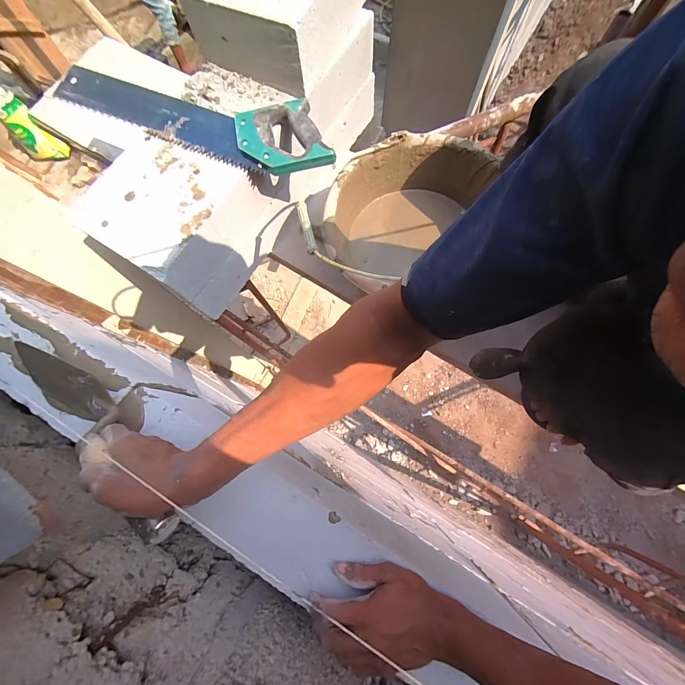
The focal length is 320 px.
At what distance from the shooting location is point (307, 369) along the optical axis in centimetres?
28.4

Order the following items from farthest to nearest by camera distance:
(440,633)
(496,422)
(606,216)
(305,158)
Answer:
(496,422)
(305,158)
(440,633)
(606,216)

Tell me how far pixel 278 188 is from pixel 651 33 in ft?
1.736

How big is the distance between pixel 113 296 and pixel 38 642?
665 mm

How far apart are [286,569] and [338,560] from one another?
5.8cm

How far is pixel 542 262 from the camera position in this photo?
0.184m

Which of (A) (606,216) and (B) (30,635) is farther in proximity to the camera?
(B) (30,635)

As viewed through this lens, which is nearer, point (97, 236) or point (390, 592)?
point (390, 592)

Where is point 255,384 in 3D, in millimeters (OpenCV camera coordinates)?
(-454, 220, 1685)

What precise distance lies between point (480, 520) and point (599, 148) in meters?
2.072

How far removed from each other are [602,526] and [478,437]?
0.755 meters

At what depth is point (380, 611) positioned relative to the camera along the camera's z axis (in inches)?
12.63

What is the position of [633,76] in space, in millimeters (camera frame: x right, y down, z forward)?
(124, -113, 138)

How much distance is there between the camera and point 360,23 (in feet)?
1.773

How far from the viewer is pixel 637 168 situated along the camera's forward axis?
5.38 inches

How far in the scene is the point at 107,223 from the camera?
0.483 meters

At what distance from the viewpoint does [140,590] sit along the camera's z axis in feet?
1.091

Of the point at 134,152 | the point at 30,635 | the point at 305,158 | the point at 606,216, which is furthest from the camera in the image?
the point at 134,152

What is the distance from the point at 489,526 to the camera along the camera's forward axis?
1.783m

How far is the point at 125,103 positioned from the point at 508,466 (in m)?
2.182

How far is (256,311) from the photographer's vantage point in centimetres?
212.4

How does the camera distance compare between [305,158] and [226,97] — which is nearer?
[305,158]

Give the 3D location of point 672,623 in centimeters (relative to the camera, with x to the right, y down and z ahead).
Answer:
(94.6, 80.6, 93.1)
